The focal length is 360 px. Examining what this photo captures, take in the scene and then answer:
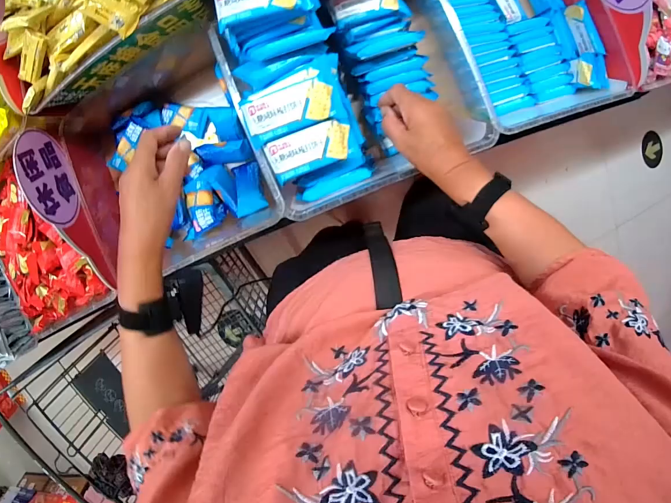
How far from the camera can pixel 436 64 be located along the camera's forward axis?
51.6 centimetres

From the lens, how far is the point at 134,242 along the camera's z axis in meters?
0.304

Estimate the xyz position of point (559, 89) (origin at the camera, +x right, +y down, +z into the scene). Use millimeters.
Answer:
(377, -278, 470)

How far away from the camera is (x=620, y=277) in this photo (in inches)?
9.87

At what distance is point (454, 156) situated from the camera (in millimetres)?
372

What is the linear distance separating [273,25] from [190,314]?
1.148 ft

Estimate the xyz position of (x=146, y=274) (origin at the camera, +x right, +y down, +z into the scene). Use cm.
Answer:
(-18.4, 2.3, 31.0)

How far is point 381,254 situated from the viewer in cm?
37.7

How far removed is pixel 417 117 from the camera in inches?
14.57

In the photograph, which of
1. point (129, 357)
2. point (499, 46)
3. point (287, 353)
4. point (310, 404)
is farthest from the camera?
point (499, 46)

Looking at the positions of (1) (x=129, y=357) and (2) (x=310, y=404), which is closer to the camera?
(2) (x=310, y=404)

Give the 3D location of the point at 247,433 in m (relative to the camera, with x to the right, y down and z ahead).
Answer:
(-0.058, 0.117, 0.202)

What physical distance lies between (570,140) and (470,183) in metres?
1.230

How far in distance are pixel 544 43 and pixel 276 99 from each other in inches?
18.14

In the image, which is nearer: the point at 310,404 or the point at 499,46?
the point at 310,404

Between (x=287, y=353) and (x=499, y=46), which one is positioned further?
(x=499, y=46)

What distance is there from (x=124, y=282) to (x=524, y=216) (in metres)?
0.413

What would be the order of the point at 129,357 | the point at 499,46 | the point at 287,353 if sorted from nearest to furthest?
the point at 287,353 < the point at 129,357 < the point at 499,46

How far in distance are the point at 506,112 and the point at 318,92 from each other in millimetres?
313

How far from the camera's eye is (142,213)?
0.993 feet

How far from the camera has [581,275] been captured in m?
0.268

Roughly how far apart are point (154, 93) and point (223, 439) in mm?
555

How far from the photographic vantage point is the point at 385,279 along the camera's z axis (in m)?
0.341
